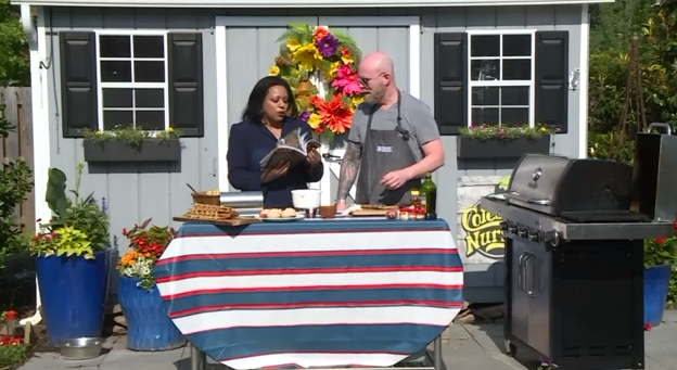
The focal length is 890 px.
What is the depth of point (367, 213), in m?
4.652
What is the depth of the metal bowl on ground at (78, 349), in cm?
580.5
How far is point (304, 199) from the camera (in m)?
4.625
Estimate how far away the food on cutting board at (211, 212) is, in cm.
446.9
